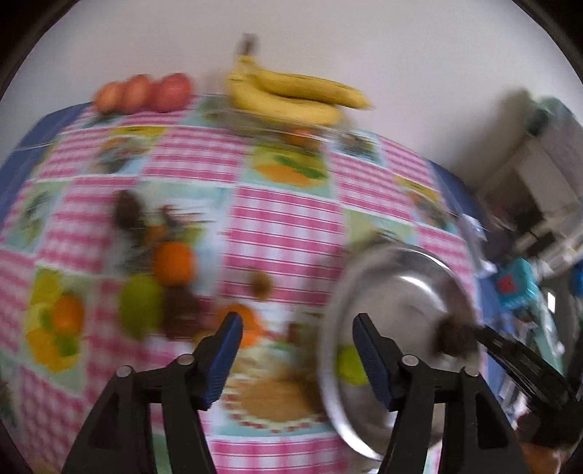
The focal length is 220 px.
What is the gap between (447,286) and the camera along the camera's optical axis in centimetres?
23.7

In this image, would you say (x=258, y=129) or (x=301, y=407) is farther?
(x=258, y=129)

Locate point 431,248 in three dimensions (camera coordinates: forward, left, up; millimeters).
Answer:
(275, -192, 11)

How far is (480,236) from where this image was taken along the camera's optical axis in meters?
0.31

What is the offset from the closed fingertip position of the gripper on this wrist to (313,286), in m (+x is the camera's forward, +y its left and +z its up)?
(0.080, -0.018, 0.007)

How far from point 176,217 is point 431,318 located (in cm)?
31.2

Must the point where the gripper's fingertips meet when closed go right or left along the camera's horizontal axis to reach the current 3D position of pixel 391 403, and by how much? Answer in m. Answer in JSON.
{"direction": "right", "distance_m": 0.034}

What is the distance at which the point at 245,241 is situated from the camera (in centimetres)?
20.9

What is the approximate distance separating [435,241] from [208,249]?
300mm

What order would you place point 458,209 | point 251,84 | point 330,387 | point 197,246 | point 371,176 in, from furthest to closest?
1. point 458,209
2. point 371,176
3. point 251,84
4. point 197,246
5. point 330,387

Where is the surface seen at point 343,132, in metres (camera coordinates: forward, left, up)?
(0.250, -0.062, 0.158)

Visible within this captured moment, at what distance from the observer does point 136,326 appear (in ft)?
0.42

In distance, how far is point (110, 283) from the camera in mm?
154

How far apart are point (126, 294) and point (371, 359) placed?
16.3 cm

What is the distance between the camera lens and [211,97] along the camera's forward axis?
324mm

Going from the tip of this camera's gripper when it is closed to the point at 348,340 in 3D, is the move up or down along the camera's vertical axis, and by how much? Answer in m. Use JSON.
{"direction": "down", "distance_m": 0.042}

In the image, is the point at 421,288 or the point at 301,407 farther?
the point at 421,288

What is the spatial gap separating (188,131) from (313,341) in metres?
0.32

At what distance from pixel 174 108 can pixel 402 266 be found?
0.41 meters

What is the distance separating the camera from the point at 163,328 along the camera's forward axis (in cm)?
14.0

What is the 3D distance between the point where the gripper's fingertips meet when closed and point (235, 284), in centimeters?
8.1

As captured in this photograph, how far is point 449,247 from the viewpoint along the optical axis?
289mm

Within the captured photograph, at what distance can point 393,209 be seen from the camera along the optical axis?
28.3 centimetres

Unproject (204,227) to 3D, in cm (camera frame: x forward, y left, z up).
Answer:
(20.3, 8.8, 2.8)

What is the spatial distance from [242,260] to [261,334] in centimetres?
6.9

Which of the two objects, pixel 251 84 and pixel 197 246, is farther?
pixel 251 84

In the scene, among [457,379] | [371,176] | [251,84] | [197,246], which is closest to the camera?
[457,379]
